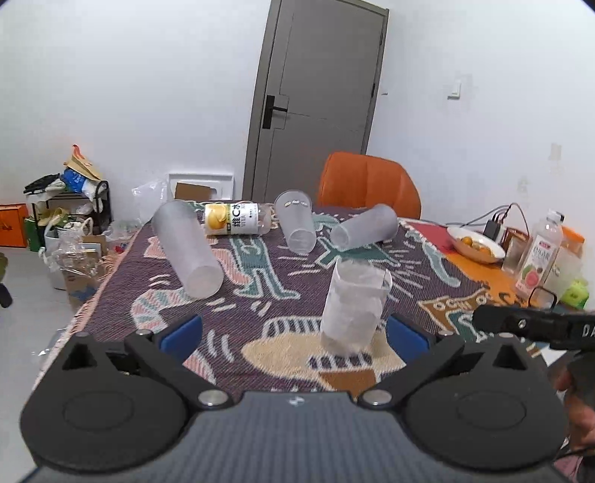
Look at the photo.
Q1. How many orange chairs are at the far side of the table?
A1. One

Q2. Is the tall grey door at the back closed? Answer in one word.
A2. Yes

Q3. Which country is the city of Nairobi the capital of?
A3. Kenya

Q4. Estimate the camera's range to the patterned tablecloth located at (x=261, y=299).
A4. 383 millimetres

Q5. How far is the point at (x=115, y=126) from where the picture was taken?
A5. 1480 millimetres

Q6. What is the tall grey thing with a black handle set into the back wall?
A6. A door

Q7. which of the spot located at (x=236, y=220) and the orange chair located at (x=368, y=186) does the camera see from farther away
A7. the orange chair

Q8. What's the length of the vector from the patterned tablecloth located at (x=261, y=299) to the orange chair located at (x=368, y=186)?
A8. 868 millimetres

